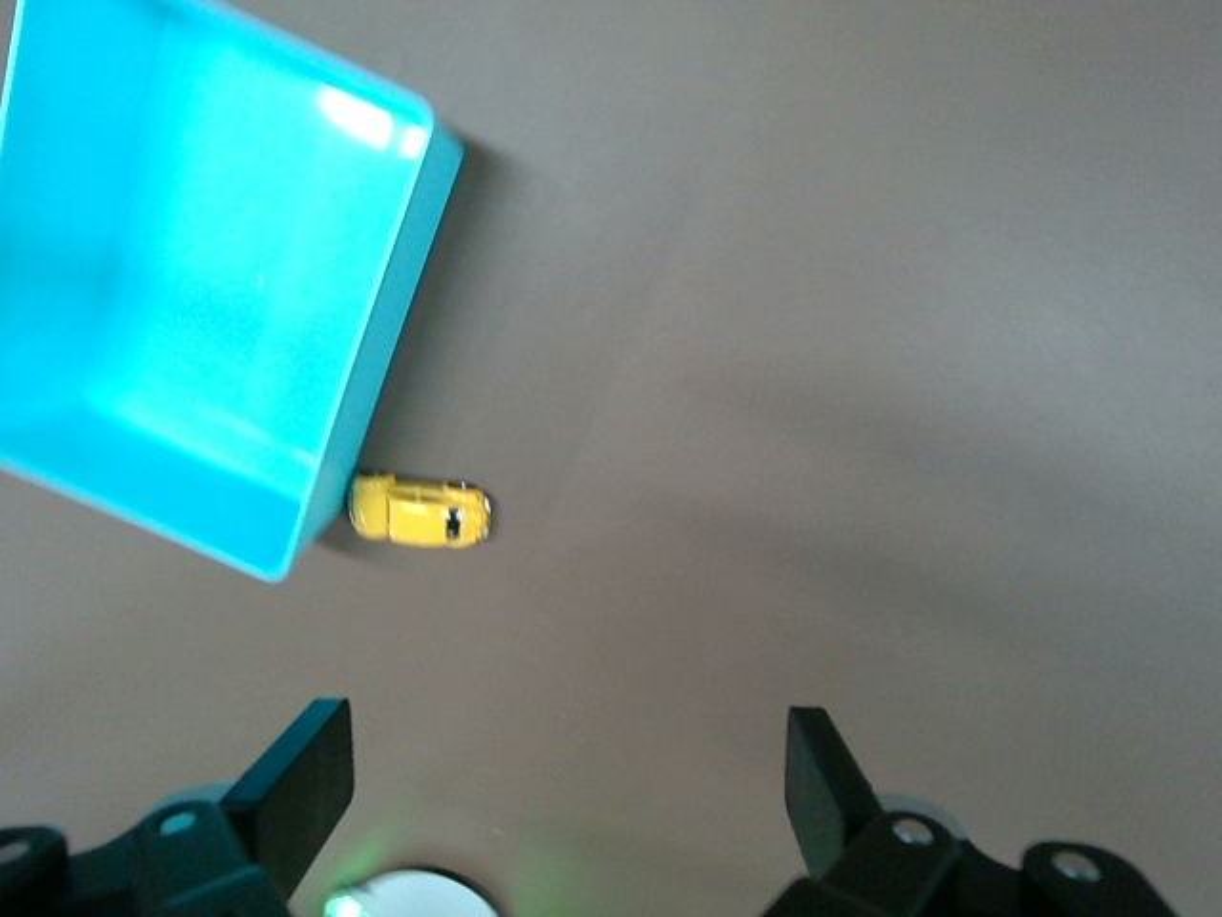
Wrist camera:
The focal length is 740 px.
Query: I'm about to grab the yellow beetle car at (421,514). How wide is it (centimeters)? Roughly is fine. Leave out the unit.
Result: 5
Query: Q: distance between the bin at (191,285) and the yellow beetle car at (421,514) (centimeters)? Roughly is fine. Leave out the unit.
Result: 24
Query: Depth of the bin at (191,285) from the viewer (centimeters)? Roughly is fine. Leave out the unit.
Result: 55
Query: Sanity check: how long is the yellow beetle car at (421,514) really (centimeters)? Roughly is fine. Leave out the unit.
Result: 11
